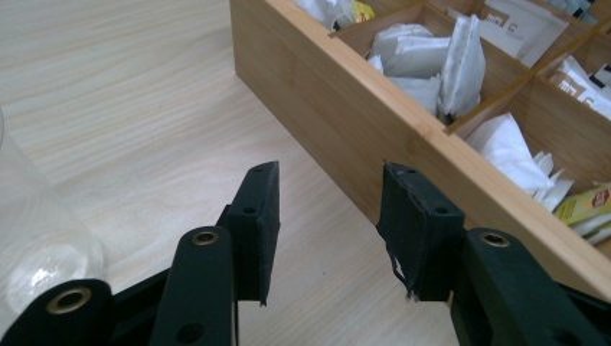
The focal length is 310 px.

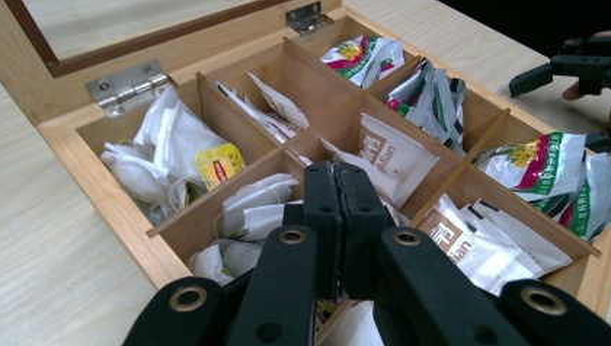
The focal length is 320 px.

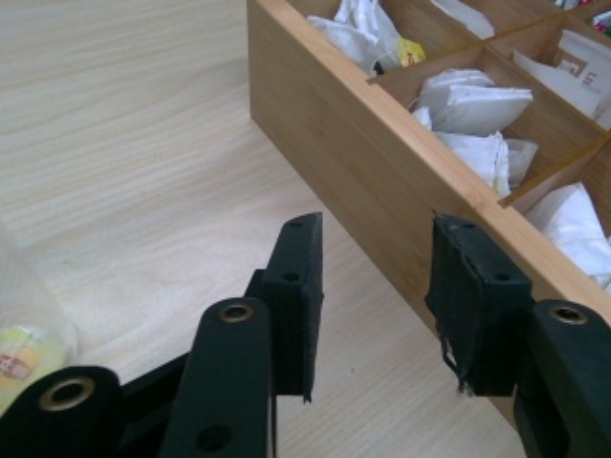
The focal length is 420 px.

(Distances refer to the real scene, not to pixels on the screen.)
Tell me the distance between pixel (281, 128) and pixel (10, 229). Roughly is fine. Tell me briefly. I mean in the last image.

Straight-line distance, pixel (281, 128) to pixel (10, 229): 13 cm.

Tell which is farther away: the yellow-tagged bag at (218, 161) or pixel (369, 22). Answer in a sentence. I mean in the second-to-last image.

Out of the yellow-tagged bag at (218, 161) and pixel (369, 22), the one further from the camera is pixel (369, 22).

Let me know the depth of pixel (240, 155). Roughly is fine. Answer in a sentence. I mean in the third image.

Pixel (240, 155) has a depth from the camera of 24 cm.

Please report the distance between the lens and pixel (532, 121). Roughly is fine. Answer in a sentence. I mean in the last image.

Pixel (532, 121) has a depth from the camera of 18 cm.

